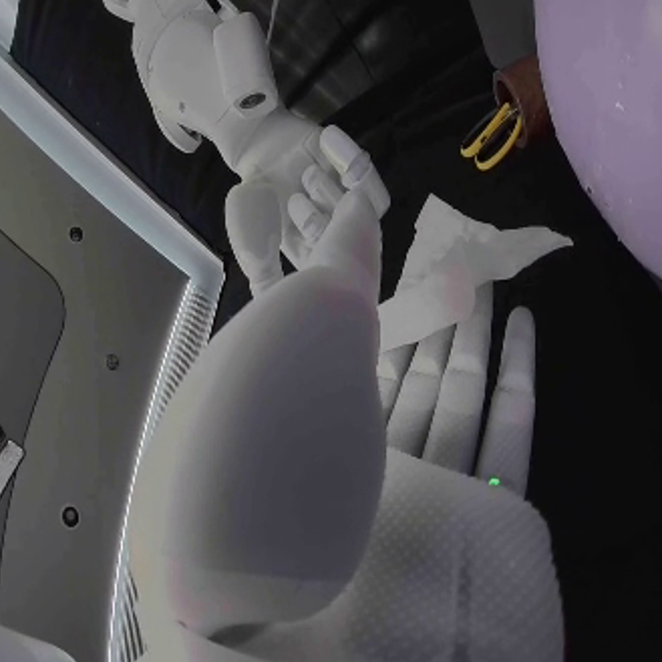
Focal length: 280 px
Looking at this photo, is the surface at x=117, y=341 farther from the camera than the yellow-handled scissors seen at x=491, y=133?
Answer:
yes
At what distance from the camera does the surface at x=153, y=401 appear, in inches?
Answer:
About 44.5 inches from the camera.
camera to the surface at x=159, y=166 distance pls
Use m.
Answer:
Close to 1.151 metres.
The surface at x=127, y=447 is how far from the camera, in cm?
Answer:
It's roughly 100.3 centimetres from the lens.
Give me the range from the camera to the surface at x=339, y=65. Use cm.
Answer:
That's 82.0 centimetres.
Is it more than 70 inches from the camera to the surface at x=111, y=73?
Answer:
no
